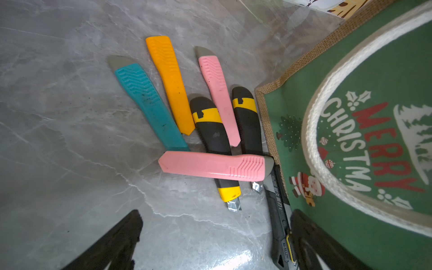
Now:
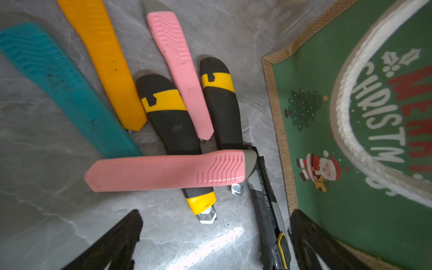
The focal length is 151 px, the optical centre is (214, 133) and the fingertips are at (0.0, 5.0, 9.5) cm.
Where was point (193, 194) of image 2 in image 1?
[225, 185]
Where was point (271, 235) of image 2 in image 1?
[281, 230]
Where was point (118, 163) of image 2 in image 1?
[180, 154]
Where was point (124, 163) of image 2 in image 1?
[183, 154]
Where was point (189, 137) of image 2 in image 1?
[223, 142]
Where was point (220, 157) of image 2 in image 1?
[246, 159]
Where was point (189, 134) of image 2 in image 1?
[223, 140]
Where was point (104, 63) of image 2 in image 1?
[172, 88]
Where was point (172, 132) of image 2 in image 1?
[212, 137]
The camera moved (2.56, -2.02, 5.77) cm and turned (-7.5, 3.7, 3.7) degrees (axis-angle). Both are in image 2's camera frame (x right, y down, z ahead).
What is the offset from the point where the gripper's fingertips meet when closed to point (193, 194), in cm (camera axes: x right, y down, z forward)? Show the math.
Same point in image 1: (225, 185)
Lens distortion: small
Corrected for the turn = (225, 185) rotated by (7.5, -3.7, -3.7) degrees = (218, 163)
Parallax in y = 163 - 194 = -31 px
Pixels from centre = 163 - 133 = 30 px
Depth = (focal length * move down - pixels from centre * move ahead) / parallax = (151 * (-2.02) - 30 * 5.77) / (-31) = (-305.02 - 173.1) / (-31) = -478.12 / (-31) = 15.4 cm
Right of the camera: about -2.1 cm
Down from the camera: about 5.8 cm
Offset = (right, down, depth) - fingertips = (-2.1, 5.8, 15.4) - (0.0, 5.0, 9.5) = (-2.1, 0.8, 5.9) cm
Between the fingers? no
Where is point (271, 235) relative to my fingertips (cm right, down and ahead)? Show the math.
Same point in image 1: (281, 230)
Lens distortion: small
Corrected for the turn = (281, 230) rotated by (7.5, -3.7, -3.7) degrees = (270, 198)
Parallax in y = 198 - 235 = -37 px
Pixels from centre = 198 - 133 = 65 px
Depth = (focal length * move down - pixels from centre * move ahead) / parallax = (151 * (-2.02) - 65 * 5.77) / (-37) = (-305.02 - 375.05) / (-37) = -680.07 / (-37) = 18.4 cm
Right of the camera: about 6.9 cm
Down from the camera: about 11.6 cm
Offset = (right, down, depth) - fingertips = (6.9, 11.6, 18.4) - (0.0, 5.0, 9.5) = (6.9, 6.6, 8.9) cm
Between the fingers? no
